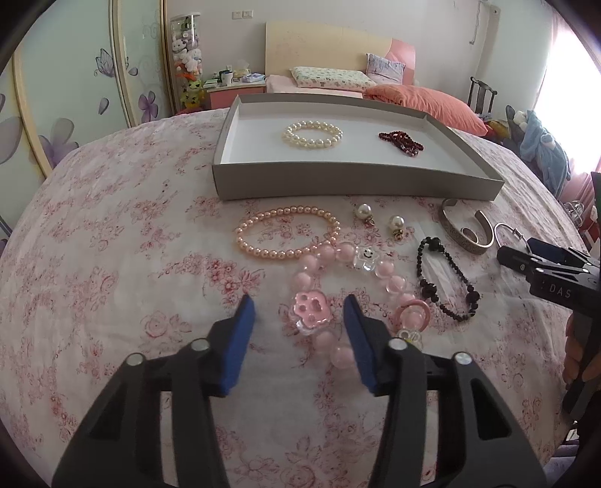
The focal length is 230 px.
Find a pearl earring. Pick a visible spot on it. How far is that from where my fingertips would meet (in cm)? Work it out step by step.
Where the fingertips would meet: pixel (299, 305), depth ≈ 13.1 cm
Pearl earring: pixel (397, 222), depth ≈ 16.5 cm
Ahead = object depth - fingertip depth = 16.5 - 13.1 = 3.4 cm
Right of the fingertips ≈ 7.5 cm
Down from the fingertips ≈ -5.2 cm
Straight-line distance = sqrt(ahead^2 + right^2 + down^2) = sqrt(3.4^2 + 7.5^2 + (-5.2)^2) = 9.7 cm
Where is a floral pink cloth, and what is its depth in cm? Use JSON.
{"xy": [122, 258], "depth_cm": 13.6}
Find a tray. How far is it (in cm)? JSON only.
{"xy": [253, 163], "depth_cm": 15.4}
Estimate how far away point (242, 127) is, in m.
0.267
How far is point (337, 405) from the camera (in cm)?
9.5
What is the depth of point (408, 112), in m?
0.317
